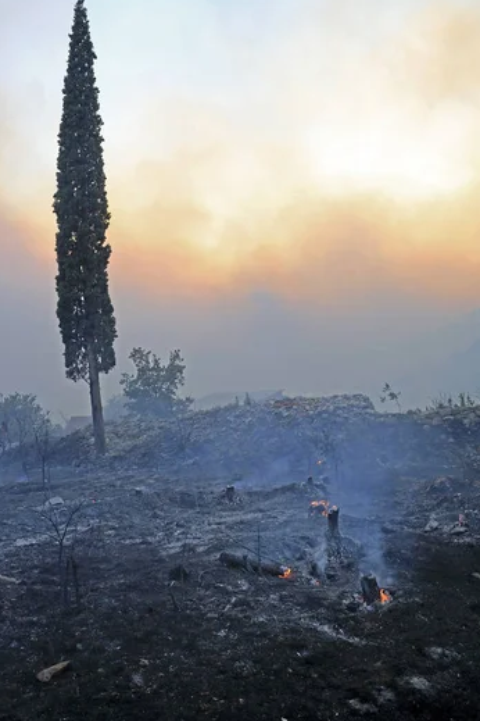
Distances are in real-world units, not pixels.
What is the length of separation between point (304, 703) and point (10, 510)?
1338cm

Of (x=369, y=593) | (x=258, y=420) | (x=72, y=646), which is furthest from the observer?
(x=258, y=420)

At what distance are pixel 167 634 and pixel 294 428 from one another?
1761cm

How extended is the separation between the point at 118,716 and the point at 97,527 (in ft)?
28.1

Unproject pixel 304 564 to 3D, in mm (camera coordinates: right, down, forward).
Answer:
(1370, 4348, 10361)

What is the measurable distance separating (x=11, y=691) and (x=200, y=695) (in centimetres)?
227

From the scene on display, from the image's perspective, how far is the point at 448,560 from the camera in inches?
404

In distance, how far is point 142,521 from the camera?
558 inches

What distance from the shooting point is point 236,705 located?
5.50 m

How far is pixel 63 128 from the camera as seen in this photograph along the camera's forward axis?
25.3 meters

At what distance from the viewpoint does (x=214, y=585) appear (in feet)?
29.9

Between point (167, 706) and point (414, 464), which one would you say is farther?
point (414, 464)

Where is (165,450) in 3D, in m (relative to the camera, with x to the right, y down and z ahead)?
(-3.87, 4.70, 25.07)

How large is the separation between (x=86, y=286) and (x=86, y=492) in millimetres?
11744

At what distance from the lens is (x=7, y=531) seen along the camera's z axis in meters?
13.2

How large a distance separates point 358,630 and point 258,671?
6.28 ft

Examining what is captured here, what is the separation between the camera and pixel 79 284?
25231mm

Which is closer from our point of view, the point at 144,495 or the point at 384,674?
the point at 384,674

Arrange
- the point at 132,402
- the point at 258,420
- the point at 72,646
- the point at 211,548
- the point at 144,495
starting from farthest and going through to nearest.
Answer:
1. the point at 132,402
2. the point at 258,420
3. the point at 144,495
4. the point at 211,548
5. the point at 72,646

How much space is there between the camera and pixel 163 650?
6757 mm

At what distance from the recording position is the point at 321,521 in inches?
520

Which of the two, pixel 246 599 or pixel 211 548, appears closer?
pixel 246 599

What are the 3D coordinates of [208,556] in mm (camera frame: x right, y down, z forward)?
(-697, 4336, 10730)
